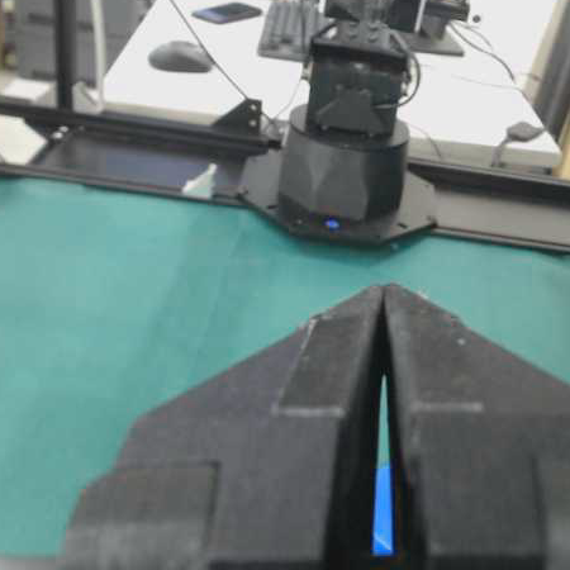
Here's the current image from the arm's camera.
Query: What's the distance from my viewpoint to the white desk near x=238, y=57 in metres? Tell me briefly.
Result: Approximately 1.21 m.
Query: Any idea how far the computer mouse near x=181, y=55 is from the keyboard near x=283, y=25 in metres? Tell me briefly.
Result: approx 0.31 m
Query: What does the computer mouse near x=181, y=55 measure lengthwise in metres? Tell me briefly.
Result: 0.08 m end to end.
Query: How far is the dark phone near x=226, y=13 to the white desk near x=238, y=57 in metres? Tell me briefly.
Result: Straight line: 0.24 m.
